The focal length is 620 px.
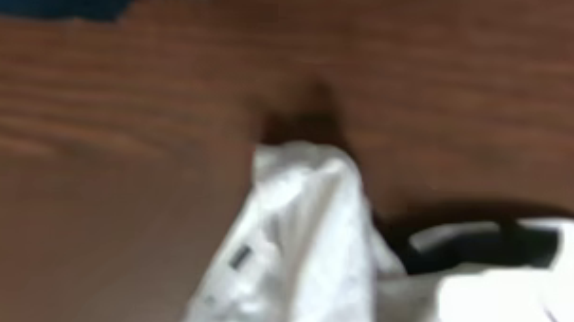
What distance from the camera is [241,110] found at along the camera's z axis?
0.335 metres

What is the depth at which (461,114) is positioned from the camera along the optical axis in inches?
13.29

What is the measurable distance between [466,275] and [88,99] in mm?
213

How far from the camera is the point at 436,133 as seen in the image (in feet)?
1.105

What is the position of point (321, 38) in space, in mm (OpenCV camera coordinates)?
(17, -66, 338)

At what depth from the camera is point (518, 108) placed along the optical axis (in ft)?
1.110

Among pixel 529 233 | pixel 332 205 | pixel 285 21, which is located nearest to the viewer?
pixel 332 205

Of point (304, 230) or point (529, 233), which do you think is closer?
point (304, 230)

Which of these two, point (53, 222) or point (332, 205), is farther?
point (53, 222)

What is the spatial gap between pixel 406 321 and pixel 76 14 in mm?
205

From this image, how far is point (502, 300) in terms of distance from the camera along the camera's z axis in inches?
11.30

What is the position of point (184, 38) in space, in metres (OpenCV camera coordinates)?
(-0.057, -0.068, 0.336)

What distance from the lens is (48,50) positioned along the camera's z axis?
335 mm

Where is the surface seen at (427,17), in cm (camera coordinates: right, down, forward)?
(7.3, -7.6, 34.0)

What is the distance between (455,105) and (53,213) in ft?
0.739

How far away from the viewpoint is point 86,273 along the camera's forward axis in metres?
0.330

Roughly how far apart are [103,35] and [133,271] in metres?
0.133

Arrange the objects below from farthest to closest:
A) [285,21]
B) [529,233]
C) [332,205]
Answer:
[285,21] → [529,233] → [332,205]

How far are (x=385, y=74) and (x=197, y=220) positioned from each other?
0.127 m

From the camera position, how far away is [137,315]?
1.081 ft

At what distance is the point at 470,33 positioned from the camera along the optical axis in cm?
34.0

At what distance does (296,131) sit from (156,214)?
0.291 feet
